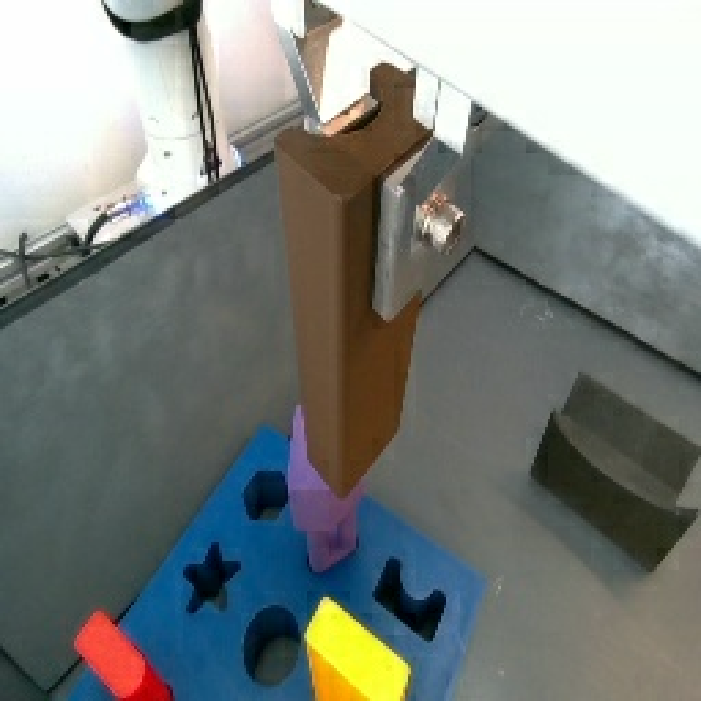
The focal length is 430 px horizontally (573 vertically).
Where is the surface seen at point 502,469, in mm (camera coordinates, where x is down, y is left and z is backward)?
(92, -169, -451)

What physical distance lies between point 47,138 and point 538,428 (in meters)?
0.789

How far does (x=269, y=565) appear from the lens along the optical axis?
35.0 cm

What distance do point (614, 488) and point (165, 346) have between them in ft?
1.392

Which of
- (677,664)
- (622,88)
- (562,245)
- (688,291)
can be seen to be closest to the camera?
(622,88)

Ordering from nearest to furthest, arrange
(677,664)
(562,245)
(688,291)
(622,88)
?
(622,88)
(677,664)
(688,291)
(562,245)

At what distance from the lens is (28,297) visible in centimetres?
37.3

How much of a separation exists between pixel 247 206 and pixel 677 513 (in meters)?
0.452

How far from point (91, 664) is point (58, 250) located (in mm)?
618

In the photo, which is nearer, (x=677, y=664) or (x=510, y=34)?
(x=510, y=34)

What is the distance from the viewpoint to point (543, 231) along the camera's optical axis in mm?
606

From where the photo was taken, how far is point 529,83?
80 millimetres

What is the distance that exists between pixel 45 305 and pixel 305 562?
0.900ft

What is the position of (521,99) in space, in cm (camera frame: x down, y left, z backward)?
(-3.7, -3.5, -8.2)

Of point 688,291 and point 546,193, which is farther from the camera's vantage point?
point 546,193

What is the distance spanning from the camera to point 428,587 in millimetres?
336

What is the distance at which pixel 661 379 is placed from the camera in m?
0.510

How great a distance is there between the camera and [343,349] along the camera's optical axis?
14.6cm

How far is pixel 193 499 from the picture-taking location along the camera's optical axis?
41.4cm

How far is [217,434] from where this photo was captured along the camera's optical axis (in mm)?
433

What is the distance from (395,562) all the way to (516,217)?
44.4 cm

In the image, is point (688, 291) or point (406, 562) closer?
point (406, 562)

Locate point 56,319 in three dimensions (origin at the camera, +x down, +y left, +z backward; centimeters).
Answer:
(-2.2, 24.6, -36.5)
